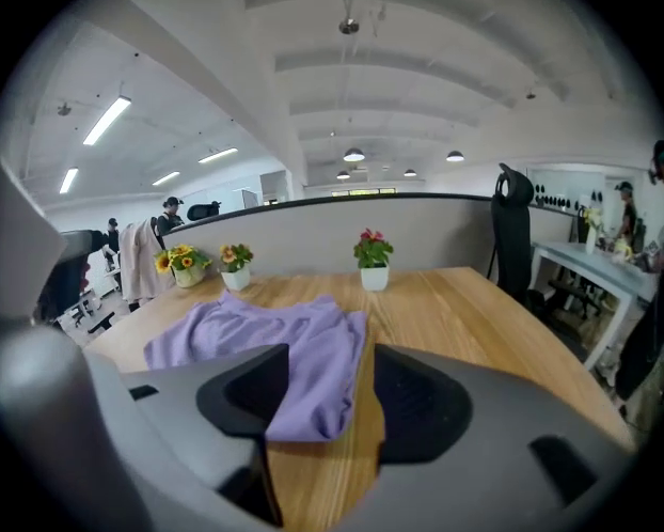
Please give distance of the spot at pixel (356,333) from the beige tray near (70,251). not in frame
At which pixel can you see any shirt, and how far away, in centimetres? (267,337), 24.6 centimeters
